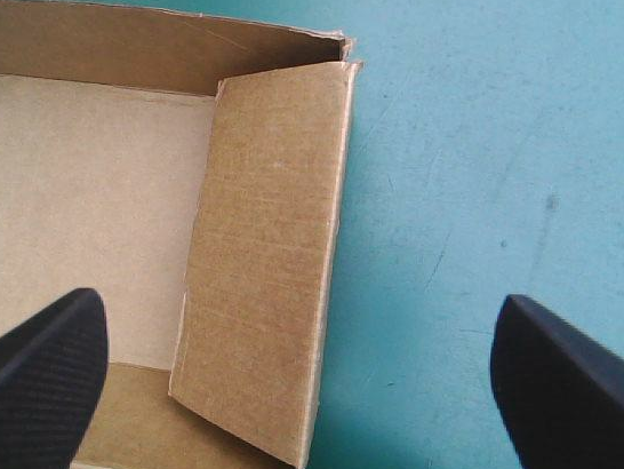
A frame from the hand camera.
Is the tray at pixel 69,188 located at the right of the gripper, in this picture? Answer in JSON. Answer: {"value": false}
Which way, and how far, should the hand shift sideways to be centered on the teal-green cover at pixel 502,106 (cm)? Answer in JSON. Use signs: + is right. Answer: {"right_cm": 12.7}
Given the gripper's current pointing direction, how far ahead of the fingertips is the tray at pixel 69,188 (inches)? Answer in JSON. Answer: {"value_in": 9.6}
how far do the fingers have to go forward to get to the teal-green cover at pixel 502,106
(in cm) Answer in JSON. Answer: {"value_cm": 24.5}
